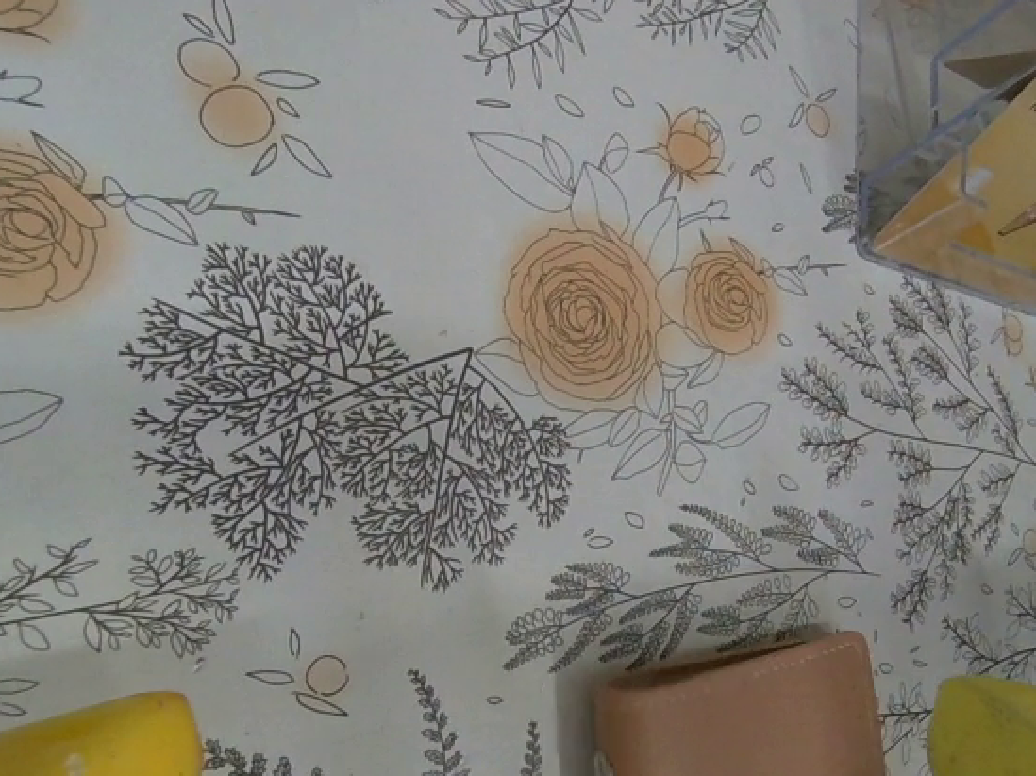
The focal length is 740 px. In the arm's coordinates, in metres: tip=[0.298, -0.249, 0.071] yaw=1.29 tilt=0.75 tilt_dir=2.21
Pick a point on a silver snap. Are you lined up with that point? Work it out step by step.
Silver snap: pixel (602, 767)
Spot straight below the gripper: (423, 664)
Offset right in the image ~ 0.033 m
Offset up in the image ~ -0.022 m
Image right, in the arm's axes = (cos(yaw), sin(yaw)) = (cos(1.29), sin(1.29)) = (0.277, 0.961)
Image up, in the arm's axes = (-sin(yaw), cos(yaw)) = (-0.961, 0.277)
Move = offset right * image right + offset up * image up = 0.033 * (0.277, 0.961) + (-0.022) * (-0.961, 0.277) = (0.030, 0.026) m
New position = tip + move = (0.298, -0.249) + (0.030, 0.026) = (0.328, -0.223) m
Length of the move = sqrt(0.030**2 + 0.026**2) = 0.040 m
Lined up (within 0.02 m)? 0.040 >= 0.02, so no
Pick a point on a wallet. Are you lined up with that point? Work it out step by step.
Wallet: pixel (740, 763)
Spot straight below the gripper: (423, 664)
Offset right in the image ~ 0.062 m
Offset up in the image ~ -0.024 m
Image right, in the arm's axes = (cos(yaw), sin(yaw)) = (cos(1.29), sin(1.29)) = (0.277, 0.961)
Image up, in the arm's axes = (-sin(yaw), cos(yaw)) = (-0.961, 0.277)
Move = offset right * image right + offset up * image up = 0.062 * (0.277, 0.961) + (-0.024) * (-0.961, 0.277) = (0.040, 0.053) m
New position = tip + move = (0.298, -0.249) + (0.040, 0.053) = (0.338, -0.196) m
Length of the move = sqrt(0.040**2 + 0.053**2) = 0.066 m
Lined up (within 0.02 m)? 0.066 >= 0.02, so no
